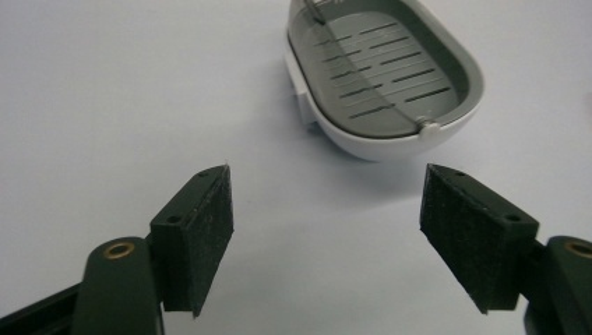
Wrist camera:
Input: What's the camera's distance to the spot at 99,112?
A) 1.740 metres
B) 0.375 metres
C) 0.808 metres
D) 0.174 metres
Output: D
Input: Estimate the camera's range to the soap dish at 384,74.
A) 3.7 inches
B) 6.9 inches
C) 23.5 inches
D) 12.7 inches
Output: B
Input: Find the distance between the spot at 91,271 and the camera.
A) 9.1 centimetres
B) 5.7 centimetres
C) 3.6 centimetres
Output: B
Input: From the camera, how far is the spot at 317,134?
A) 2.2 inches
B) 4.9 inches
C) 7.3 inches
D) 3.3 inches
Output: C
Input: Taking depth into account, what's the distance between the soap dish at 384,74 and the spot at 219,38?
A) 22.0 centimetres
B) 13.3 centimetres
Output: B
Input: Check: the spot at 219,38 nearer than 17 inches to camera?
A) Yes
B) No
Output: A
